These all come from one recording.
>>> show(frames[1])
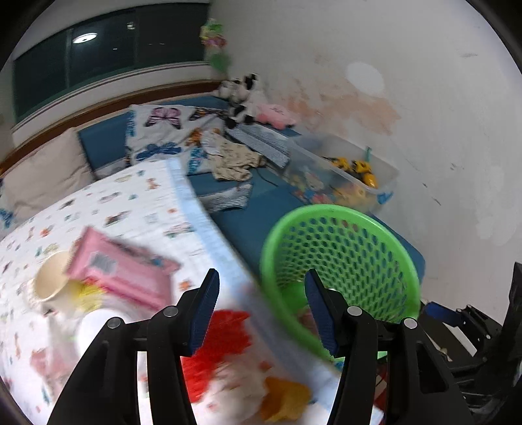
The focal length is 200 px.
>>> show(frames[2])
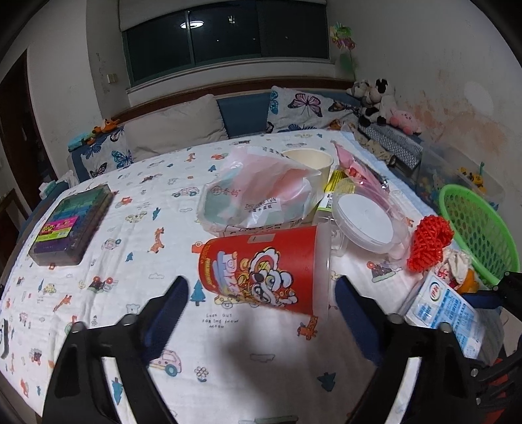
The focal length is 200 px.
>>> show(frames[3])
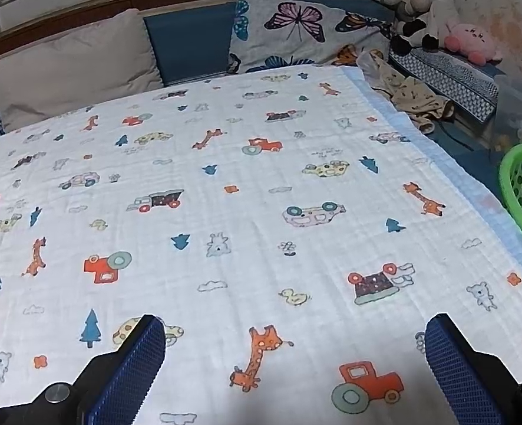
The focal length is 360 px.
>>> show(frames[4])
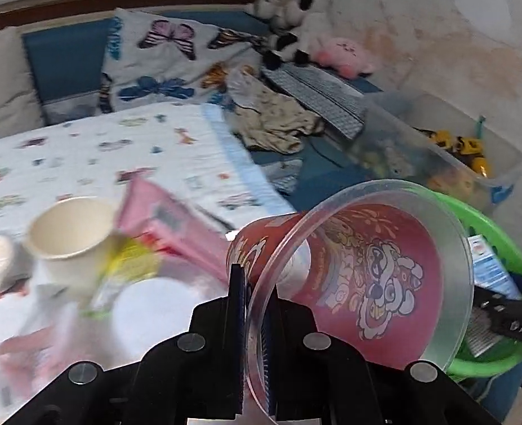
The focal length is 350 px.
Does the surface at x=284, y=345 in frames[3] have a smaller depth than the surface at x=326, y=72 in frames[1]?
yes

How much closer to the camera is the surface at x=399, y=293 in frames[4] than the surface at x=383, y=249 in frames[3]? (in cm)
13.5 cm

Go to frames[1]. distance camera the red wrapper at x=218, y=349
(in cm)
14.6 cm

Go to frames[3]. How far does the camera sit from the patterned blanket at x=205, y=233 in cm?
30.7 cm

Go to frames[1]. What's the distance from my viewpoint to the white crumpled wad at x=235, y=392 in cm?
14.7 cm

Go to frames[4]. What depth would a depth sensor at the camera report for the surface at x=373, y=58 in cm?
114.2 cm

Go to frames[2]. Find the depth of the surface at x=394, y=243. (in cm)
17.7 cm

